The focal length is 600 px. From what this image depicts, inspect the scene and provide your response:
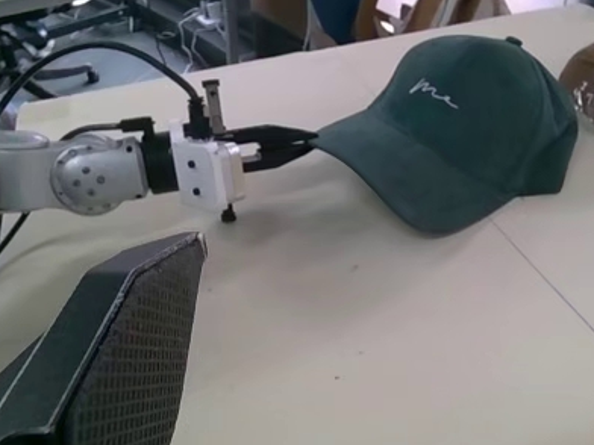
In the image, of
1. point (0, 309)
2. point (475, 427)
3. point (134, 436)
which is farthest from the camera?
point (0, 309)

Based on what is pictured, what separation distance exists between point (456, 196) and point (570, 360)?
0.542ft

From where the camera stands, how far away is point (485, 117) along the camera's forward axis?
503 millimetres

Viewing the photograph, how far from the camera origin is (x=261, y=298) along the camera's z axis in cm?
44.0

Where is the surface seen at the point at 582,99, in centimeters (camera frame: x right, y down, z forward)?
(28.2, -12.2, 57.4)

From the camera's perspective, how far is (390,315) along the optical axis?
42.3 centimetres

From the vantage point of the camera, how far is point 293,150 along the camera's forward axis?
1.633 feet

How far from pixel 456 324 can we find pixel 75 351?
37.8 cm

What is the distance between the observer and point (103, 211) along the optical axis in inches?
17.88

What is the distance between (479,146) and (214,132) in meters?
0.226

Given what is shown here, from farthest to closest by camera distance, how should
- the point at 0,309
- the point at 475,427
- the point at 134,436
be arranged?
the point at 0,309
the point at 475,427
the point at 134,436

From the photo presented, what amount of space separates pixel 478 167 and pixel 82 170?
316 mm

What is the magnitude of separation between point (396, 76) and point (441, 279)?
0.205 m

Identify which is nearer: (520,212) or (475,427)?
(475,427)

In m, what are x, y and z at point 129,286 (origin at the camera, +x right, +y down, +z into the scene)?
(-0.020, 0.008, 0.073)

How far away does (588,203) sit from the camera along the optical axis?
51.5cm

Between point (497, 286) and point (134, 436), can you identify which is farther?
point (497, 286)

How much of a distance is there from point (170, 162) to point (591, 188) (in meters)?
0.374

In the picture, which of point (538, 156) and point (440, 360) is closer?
point (440, 360)

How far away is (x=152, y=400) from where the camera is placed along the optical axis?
0.262 ft

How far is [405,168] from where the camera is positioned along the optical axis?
0.494m

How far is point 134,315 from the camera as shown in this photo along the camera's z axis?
73 millimetres

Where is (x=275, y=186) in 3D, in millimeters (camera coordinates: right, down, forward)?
(-20, -33, 553)
